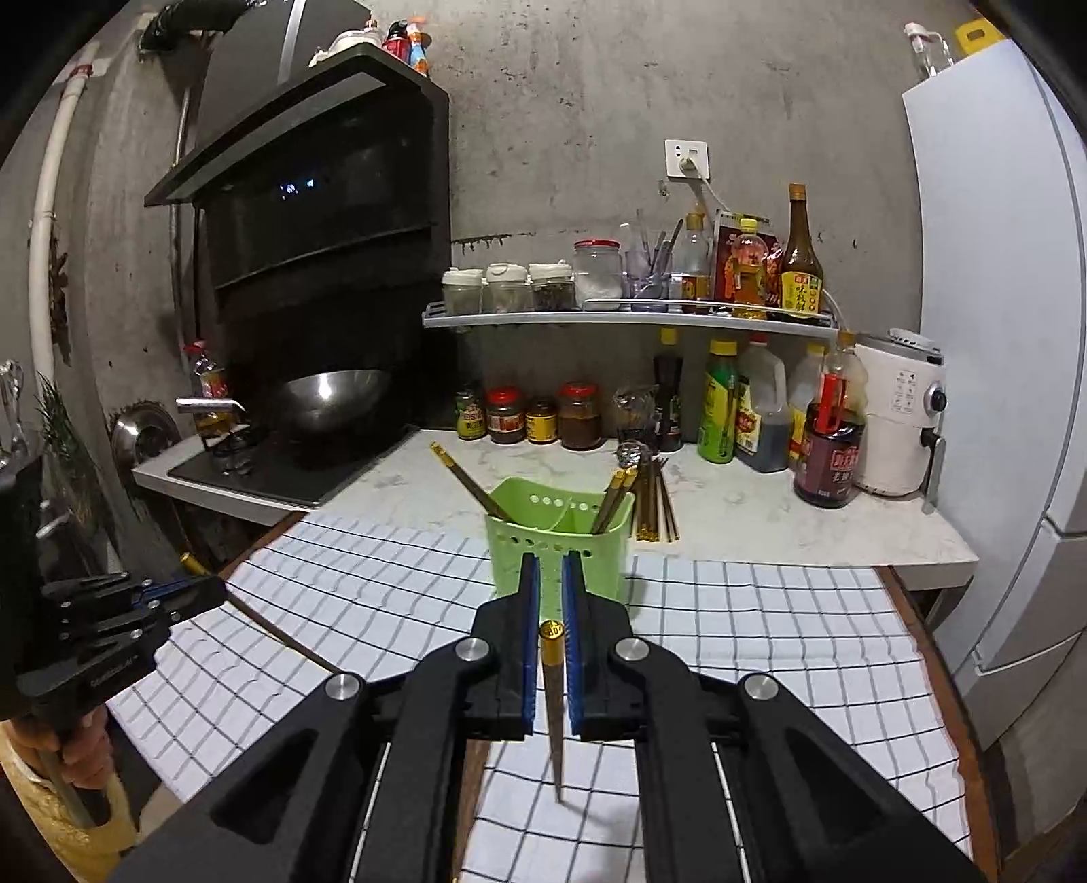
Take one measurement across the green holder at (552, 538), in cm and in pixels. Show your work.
True size ≈ 13.5 cm
Edges: (488, 542), (625, 562)
Size in the image = sqrt((625 - 488)^2 + (562 - 542)^2) = 138 px
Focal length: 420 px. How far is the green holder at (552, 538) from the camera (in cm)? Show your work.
Depth = focal length * true size / size in the image = 420 * 13.5 / 138 = 41.1 cm
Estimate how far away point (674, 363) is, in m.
0.792
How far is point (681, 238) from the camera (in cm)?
66.3
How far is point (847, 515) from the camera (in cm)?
58.4
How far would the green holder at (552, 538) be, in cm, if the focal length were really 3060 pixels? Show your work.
Depth = focal length * true size / size in the image = 3060 * 13.5 / 138 = 299.3 cm
